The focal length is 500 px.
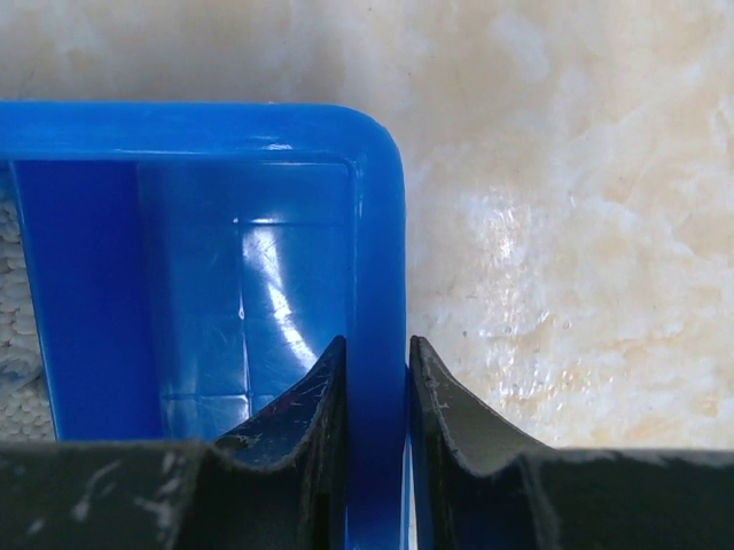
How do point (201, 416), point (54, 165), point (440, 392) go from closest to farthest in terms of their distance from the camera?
point (440, 392)
point (54, 165)
point (201, 416)

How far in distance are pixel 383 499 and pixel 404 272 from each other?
0.053 meters

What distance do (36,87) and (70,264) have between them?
0.078 meters

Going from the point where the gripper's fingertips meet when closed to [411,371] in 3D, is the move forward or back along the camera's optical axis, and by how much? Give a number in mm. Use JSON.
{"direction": "back", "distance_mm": 32}

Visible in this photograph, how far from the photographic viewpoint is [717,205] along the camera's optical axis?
17.9 centimetres

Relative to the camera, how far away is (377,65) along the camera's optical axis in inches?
6.82

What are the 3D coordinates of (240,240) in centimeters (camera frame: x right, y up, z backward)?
(-4.6, 1.3, -18.6)

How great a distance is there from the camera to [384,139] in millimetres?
101

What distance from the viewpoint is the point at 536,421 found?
8.00 inches

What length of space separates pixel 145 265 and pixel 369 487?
0.119m

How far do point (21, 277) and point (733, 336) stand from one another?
0.265 metres

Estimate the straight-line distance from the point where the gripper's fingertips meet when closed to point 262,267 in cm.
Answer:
6.4

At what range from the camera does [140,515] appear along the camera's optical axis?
0.105 feet

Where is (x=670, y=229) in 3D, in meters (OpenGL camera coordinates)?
(0.116, 0.017, -0.182)

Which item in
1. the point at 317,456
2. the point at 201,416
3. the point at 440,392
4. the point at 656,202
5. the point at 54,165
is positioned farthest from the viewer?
the point at 201,416

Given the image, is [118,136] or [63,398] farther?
[63,398]

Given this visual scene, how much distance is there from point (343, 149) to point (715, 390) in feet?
0.631

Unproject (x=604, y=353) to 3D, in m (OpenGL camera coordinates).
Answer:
(0.097, -0.032, -0.195)

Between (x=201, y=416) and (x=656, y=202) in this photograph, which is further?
(x=201, y=416)

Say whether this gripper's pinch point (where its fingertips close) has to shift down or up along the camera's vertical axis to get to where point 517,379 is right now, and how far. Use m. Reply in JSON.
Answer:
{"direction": "down", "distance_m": 0.021}

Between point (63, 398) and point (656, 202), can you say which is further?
point (656, 202)

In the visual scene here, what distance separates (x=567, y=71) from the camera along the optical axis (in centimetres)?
17.1

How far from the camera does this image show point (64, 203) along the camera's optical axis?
0.142 meters

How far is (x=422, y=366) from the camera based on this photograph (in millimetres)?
114

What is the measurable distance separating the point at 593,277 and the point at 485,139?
0.068 meters

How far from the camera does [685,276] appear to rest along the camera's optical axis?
186 mm

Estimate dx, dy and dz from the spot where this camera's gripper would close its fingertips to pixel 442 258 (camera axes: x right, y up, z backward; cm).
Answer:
(2.4, 2.8, -4.0)
